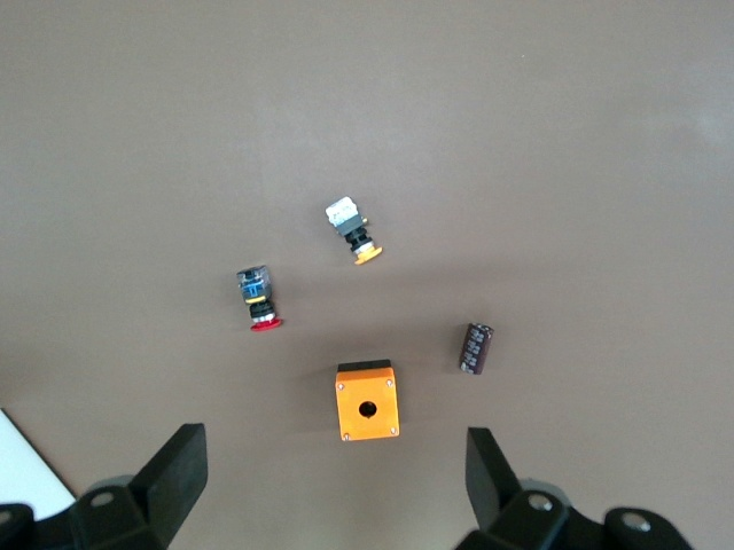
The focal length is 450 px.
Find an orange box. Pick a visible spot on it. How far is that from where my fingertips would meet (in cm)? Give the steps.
Where the fingertips would meet: pixel (340, 438), depth ≈ 16.4 cm
Orange box: pixel (365, 386), depth ≈ 53.5 cm
Forward = object depth - fingertip depth = 53.5 - 16.4 = 37.1 cm
Right of the fingertips ≈ 0.5 cm
Down from the fingertips ≈ 7.3 cm
Distance = sqrt(forward^2 + right^2 + down^2) = sqrt(37.1^2 + 0.5^2 + 7.3^2) = 37.8 cm
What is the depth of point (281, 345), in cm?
58.6
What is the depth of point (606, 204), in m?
0.56
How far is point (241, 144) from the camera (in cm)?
54.1
